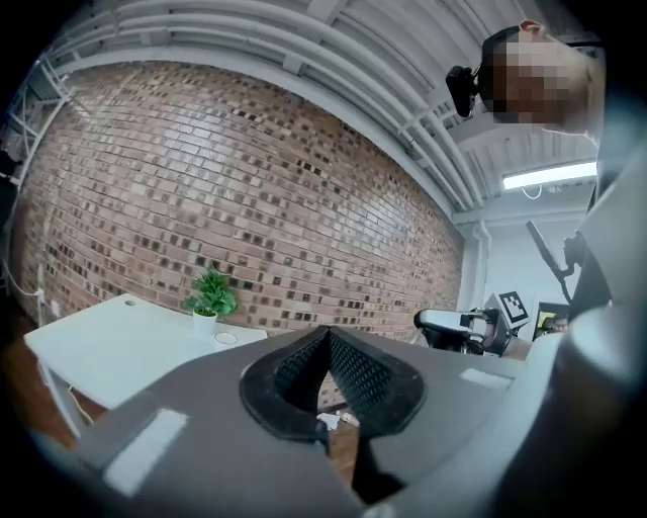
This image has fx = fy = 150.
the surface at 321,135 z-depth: 934 millimetres.
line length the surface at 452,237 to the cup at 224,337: 2851 millimetres.
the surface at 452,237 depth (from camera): 1968 millimetres.
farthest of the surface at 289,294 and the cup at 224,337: The surface at 289,294.
